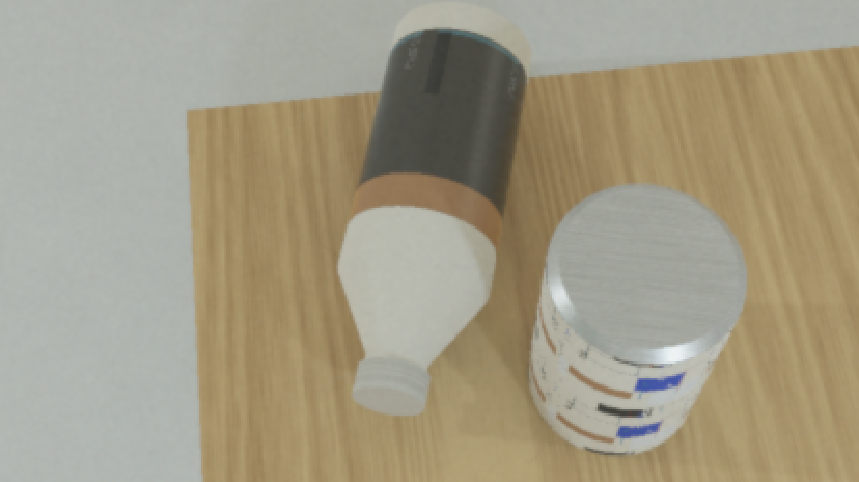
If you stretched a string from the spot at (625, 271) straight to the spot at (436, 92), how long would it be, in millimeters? 136
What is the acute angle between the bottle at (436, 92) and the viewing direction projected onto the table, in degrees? 11
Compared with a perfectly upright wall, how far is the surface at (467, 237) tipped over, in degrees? 50
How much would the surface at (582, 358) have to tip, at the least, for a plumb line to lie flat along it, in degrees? 0
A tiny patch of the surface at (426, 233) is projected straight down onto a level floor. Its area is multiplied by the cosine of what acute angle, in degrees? 8
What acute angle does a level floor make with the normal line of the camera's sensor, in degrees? 62
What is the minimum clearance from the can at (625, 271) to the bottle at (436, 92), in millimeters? 23
